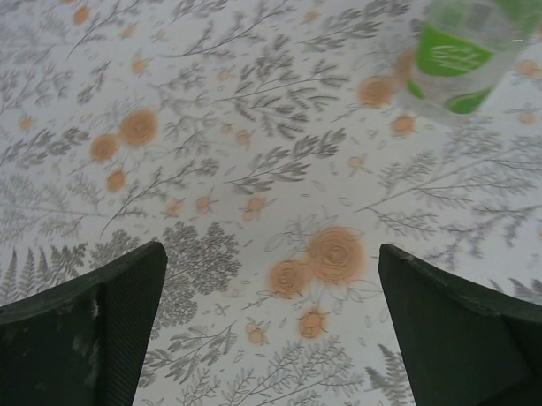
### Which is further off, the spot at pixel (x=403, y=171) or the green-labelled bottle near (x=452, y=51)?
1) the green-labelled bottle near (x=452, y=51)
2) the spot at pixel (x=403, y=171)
2) the spot at pixel (x=403, y=171)

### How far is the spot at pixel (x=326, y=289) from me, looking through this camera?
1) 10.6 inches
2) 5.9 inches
1) 10.6 inches

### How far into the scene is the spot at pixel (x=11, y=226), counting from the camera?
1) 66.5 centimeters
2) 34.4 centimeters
2) 34.4 centimeters

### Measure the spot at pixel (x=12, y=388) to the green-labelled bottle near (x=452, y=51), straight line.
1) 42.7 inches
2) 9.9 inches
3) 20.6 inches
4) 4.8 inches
2) 9.9 inches

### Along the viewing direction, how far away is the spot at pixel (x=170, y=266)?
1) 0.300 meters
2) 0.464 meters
1) 0.300 meters

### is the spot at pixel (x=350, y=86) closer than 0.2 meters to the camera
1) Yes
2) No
2) No

